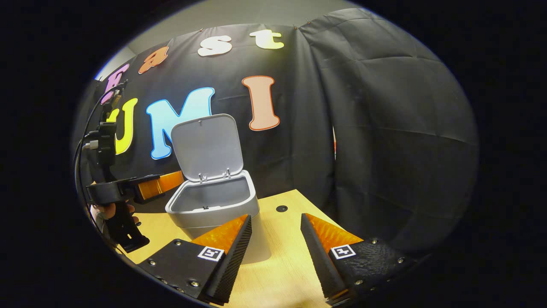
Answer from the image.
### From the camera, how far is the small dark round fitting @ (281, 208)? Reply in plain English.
About 0.578 meters from the camera.

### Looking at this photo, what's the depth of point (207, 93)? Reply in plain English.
Its depth is about 0.476 meters.

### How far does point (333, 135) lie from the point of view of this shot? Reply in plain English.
Close to 0.621 meters.

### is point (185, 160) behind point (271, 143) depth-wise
No.

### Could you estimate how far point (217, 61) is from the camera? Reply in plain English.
It's roughly 0.467 meters from the lens.

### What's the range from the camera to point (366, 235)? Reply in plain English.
0.473 meters or so.

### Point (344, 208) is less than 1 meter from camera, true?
Yes.

